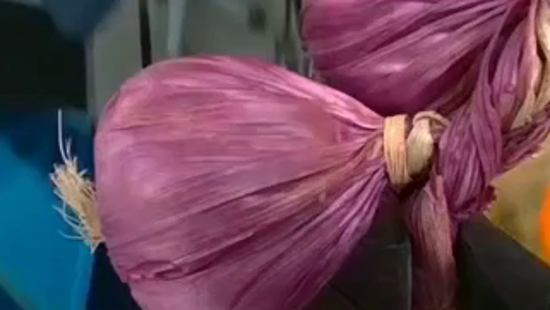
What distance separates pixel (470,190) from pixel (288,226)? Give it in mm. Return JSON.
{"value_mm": 37}
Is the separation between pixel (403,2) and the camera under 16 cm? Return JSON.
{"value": true}
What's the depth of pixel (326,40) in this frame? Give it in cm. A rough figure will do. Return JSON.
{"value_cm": 13}
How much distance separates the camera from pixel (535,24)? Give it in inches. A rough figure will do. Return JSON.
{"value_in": 4}
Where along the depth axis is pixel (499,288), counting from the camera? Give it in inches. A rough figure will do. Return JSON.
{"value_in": 3}
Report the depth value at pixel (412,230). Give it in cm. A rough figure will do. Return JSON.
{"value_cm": 10}
